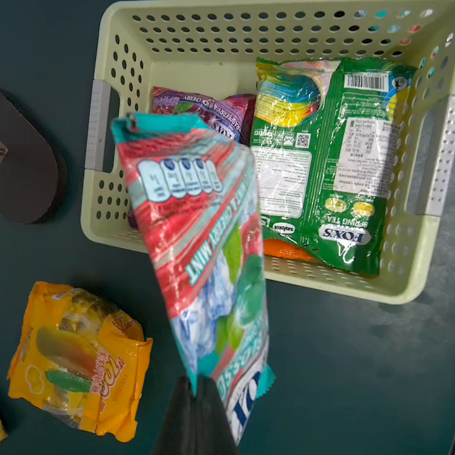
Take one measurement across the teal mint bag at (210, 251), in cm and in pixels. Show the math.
True size ~ 12.2 cm
Edges: (175, 114), (251, 410)
Apparent size = sqrt((251 - 175)**2 + (410 - 114)**2) = 306 px
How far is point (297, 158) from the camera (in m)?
0.25
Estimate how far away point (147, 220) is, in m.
0.07
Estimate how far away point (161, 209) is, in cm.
7.6
